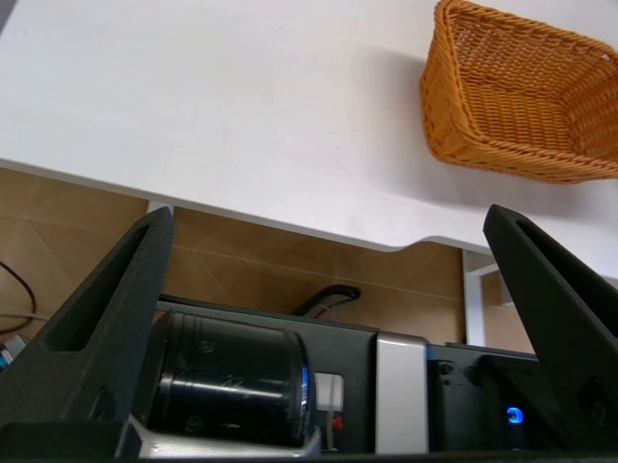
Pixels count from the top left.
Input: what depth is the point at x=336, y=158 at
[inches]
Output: Maybe 17.0 inches.
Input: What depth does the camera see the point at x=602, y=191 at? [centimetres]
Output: I'd estimate 56.2 centimetres.
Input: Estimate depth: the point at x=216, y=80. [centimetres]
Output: The depth is 41.3 centimetres.
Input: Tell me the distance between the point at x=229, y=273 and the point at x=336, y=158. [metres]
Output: roughly 0.699 metres
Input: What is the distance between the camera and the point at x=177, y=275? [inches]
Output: About 40.2 inches.
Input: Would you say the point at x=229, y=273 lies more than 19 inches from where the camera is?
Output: yes
